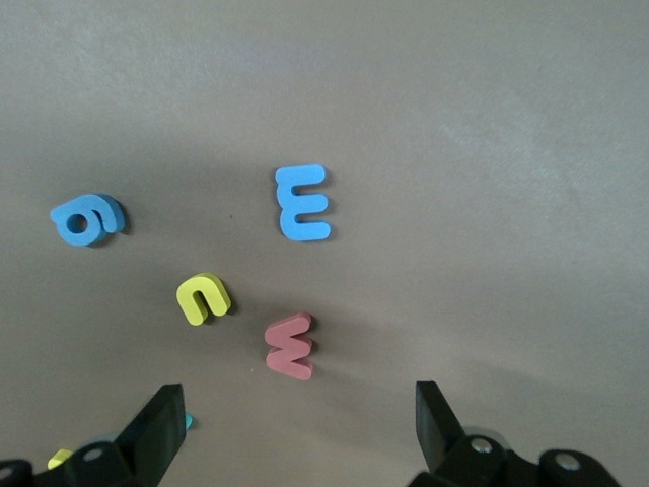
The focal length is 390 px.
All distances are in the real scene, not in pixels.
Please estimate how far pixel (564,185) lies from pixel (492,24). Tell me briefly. Roughly 3 inches.
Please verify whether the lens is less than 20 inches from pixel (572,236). yes
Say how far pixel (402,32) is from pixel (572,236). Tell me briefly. Roughly 5 inches.
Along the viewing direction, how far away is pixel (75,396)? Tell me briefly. Around 9 inches.
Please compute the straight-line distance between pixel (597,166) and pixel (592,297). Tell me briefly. roughly 3 inches
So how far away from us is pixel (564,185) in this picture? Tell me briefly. About 8 inches.
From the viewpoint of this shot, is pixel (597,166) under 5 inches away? no
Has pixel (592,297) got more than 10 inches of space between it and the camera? no
